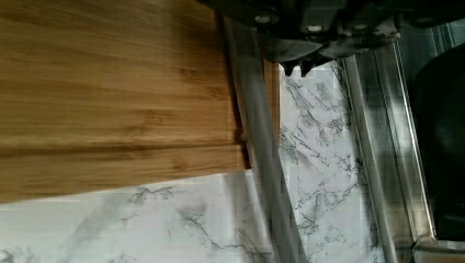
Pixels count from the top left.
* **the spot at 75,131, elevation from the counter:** 0.018 m
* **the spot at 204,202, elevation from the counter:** 0.000 m
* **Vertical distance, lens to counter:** 0.149 m
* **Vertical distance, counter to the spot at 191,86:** 0.019 m
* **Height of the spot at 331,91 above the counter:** 0.000 m
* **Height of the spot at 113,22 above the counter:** 0.019 m
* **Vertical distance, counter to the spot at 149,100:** 0.018 m
